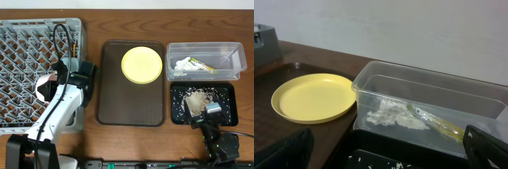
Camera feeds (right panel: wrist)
### Depth of the yellow plate near (313, 97) from the viewer?
36.5 cm

### how far is the yellow plate near (313, 97) off the gripper centerline, left or right?
17.4 cm to the left

